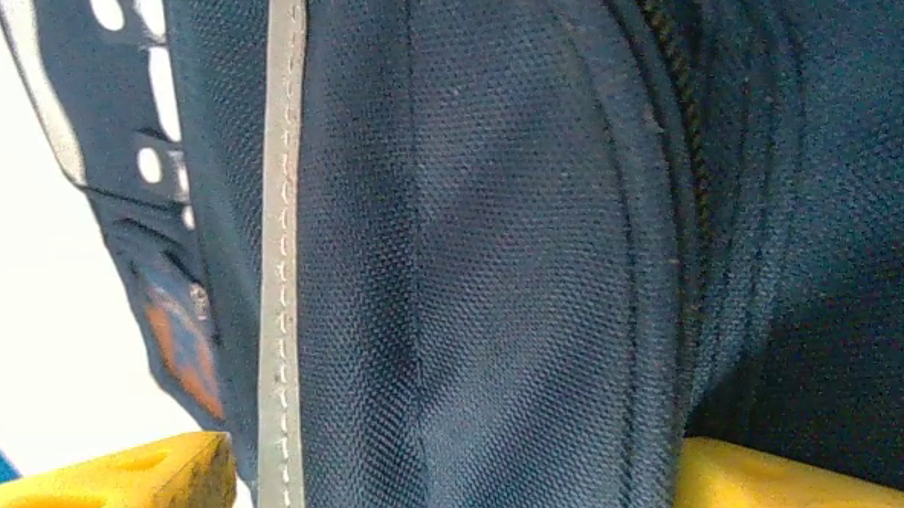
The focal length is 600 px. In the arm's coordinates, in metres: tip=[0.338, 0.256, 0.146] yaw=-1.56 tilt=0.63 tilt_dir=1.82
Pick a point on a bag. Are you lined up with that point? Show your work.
Bag: pixel (542, 179)
Spot straight below the gripper: (451, 463)
Error right in the image ≈ 0.003 m
Error up in the image ≈ 0.044 m
Image right, in the arm's axes = (cos(yaw), sin(yaw)) = (cos(-1.56), sin(-1.56)) = (0.011, -1.000)
Image up, in the arm's axes = (-sin(yaw), cos(yaw)) = (1.000, 0.011)
Move = error right × image right + error up × image up = 0.003 × (0.011, -1.000) + 0.044 × (1.000, 0.011) = (0.044, -0.003) m
New position = tip + move = (0.338, 0.256) + (0.044, -0.003) = (0.382, 0.253) m
Length of the move = √(0.044² + (-0.003)²) = 0.044 m
Lined up (within 0.02 m)? 0.044 ≥ 0.02, so no
